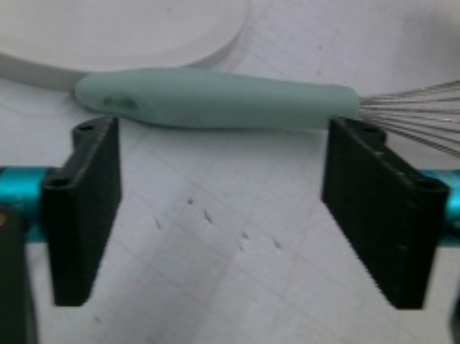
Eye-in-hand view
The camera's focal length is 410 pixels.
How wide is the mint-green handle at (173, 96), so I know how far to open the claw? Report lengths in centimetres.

Around 2.3 centimetres, I'd say.

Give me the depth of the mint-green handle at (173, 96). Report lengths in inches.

Close to 6.5 inches.

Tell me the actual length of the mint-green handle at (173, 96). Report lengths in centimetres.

12.7 centimetres.

